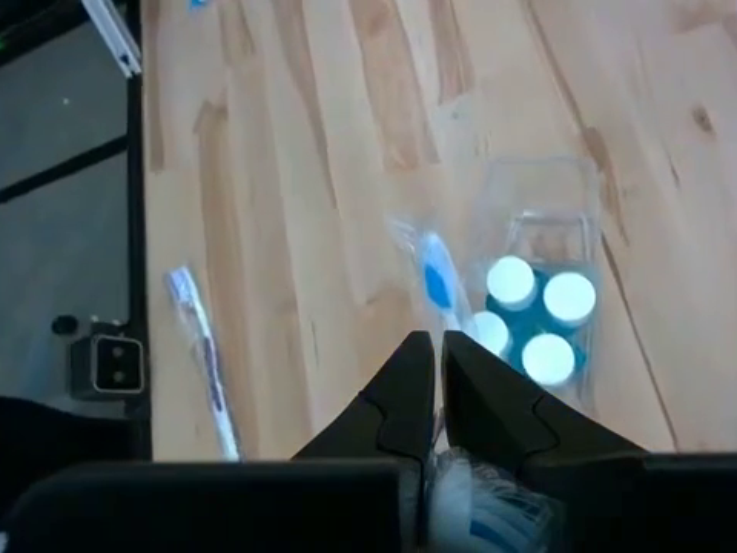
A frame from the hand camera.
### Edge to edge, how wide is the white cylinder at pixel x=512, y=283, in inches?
1.0 inches

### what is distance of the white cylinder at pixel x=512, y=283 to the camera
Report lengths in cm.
23.7 centimeters

